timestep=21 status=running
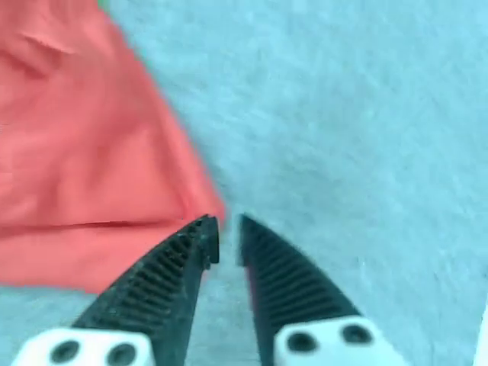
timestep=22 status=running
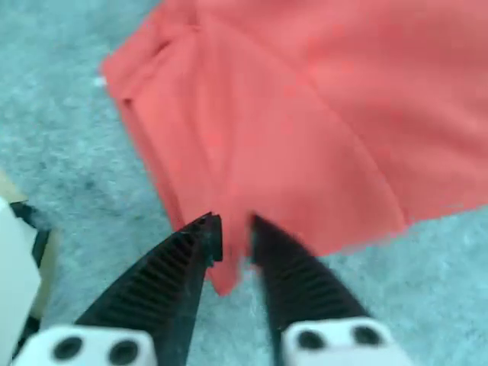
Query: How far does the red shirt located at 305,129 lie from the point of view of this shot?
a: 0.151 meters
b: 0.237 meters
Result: a: 0.151 meters
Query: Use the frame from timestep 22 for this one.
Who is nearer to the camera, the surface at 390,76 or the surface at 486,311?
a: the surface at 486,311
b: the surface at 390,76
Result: b: the surface at 390,76
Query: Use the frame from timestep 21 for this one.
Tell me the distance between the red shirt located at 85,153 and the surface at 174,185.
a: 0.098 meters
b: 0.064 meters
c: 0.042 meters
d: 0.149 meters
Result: b: 0.064 meters
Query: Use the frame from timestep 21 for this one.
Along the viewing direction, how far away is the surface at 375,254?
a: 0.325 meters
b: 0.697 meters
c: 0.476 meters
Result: a: 0.325 meters
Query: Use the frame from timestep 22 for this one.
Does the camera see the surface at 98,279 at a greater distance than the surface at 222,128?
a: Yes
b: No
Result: a: Yes
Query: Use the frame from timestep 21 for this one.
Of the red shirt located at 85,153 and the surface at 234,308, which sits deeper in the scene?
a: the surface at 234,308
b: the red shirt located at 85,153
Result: a: the surface at 234,308
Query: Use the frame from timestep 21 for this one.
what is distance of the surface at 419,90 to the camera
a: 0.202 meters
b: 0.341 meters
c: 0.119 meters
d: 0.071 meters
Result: b: 0.341 meters
